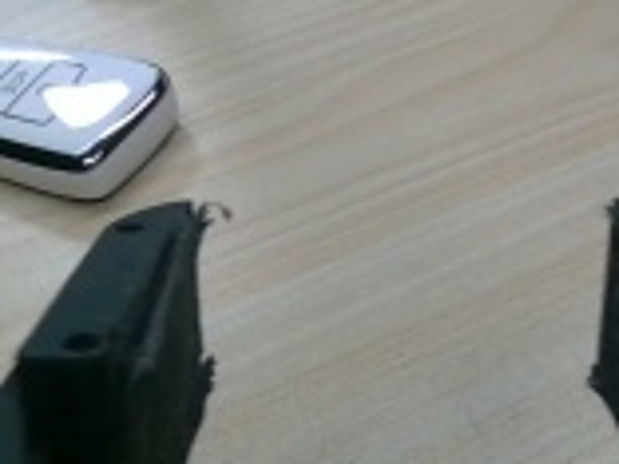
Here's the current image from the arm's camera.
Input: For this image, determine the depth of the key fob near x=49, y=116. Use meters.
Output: 0.20 meters or so.
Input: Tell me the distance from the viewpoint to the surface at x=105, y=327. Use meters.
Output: Roughly 0.07 meters from the viewpoint.
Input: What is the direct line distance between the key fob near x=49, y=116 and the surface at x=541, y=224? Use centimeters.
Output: Approximately 11 centimeters.
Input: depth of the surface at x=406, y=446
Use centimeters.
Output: 14 centimeters or so.
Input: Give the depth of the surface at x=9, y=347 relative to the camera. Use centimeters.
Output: Close to 17 centimeters.
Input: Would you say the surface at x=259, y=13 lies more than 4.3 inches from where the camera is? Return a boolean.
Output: True
